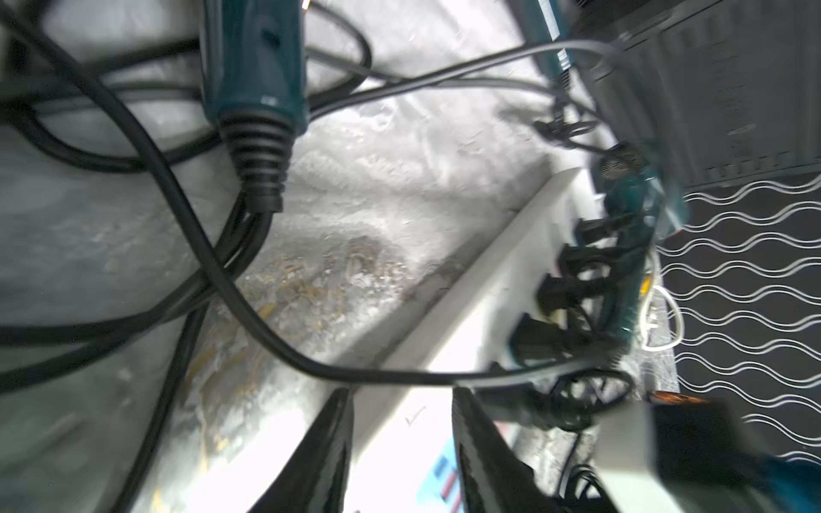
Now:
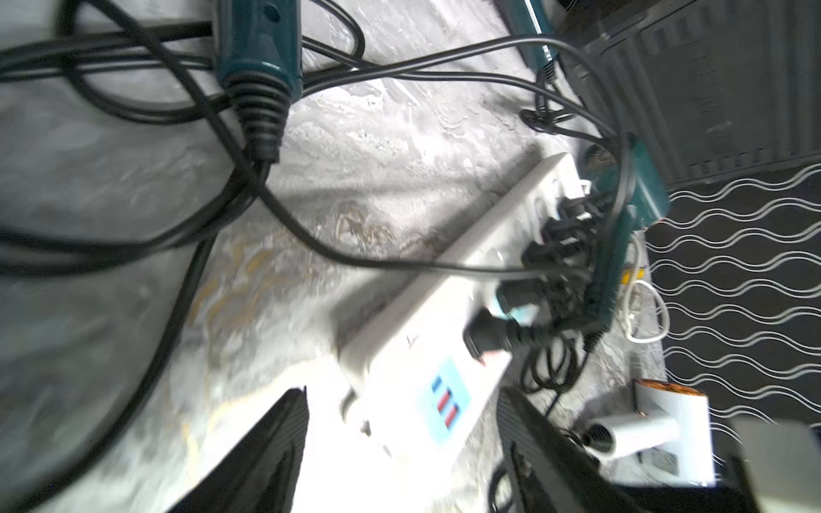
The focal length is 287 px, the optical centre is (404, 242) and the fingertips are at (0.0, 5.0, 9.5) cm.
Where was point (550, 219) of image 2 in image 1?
[566, 245]
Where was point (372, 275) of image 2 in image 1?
[386, 318]
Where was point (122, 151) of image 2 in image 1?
[92, 206]
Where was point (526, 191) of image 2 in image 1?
[539, 214]
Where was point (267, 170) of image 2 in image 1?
[269, 221]
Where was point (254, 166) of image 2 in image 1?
[252, 220]
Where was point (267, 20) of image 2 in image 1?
[265, 47]
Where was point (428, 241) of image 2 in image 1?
[444, 272]
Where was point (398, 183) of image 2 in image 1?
[412, 210]
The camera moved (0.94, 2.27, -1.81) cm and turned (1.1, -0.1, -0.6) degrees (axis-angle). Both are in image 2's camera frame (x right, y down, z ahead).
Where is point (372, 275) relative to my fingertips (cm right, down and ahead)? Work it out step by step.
In image 1: (386, 318)
Lens distortion: small
Without the rotation = (386, 318) rotated by (-1.1, 0.1, 0.6) degrees = (386, 324)
Shift in y = 324 - 275 = 49 px
Pixels from centre = 324 - 242 = 82 px
Depth = (focal length * move down - pixels from centre * move ahead) / shift = (287 * 2.27 - 82 * (-1.81)) / 49 = (651.49 - (-148.42)) / 49 = 799.91 / 49 = 16.3 cm
Right of the camera = (x - centre x) * depth / focal length = (372 - 404) * 16.3 / 287 = -1.8 cm
Down from the camera = (y - centre y) * depth / focal length = (275 - 242) * 16.3 / 287 = 1.9 cm
From the fingertips = (right, down, depth) - fingertips = (-1.8, 1.9, 16.3) - (0.0, 5.0, 9.5) = (-1.8, -3.1, 6.8) cm
Between the fingers? no
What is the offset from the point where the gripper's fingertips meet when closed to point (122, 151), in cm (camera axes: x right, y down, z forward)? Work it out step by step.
In image 1: (92, 206)
Lens distortion: small
Without the rotation = (92, 206) rotated by (-1.1, 0.1, 0.6) degrees = (94, 208)
Shift in y = 208 - 151 = 57 px
Pixels from centre = 208 - 242 = -34 px
Depth = (focal length * move down - pixels from centre * move ahead) / shift = (287 * 2.27 - (-34) * (-1.81)) / 57 = (651.49 - 61.54) / 57 = 589.95 / 57 = 10.4 cm
Right of the camera ≈ -10.2 cm
Down from the camera ≈ -3.1 cm
From the fingertips = (right, down, depth) - fingertips = (-10.2, -3.1, 10.4) - (0.0, 5.0, 9.5) = (-10.2, -8.1, 0.9) cm
Between the fingers? no
